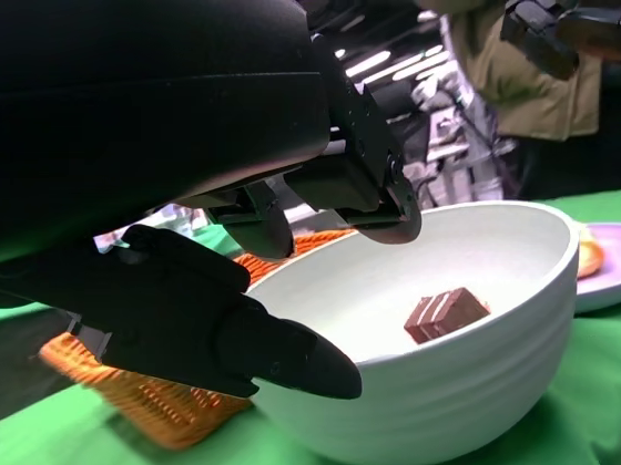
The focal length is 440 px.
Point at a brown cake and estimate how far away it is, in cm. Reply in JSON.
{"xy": [445, 312], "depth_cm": 22.7}
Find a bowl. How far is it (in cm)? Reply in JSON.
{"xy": [466, 375], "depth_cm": 16.8}
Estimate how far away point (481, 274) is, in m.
0.297
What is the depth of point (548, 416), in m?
0.233
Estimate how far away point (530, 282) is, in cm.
26.1
